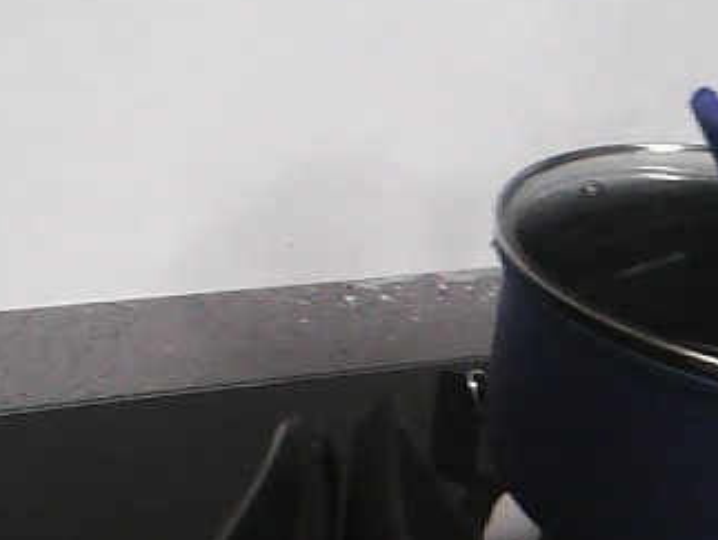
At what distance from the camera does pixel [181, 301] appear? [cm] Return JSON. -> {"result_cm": 60}
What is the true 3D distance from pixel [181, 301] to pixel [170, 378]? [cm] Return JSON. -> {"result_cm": 7}
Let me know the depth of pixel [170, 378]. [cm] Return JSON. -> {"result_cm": 53}
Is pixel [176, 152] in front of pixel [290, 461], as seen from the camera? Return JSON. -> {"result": false}
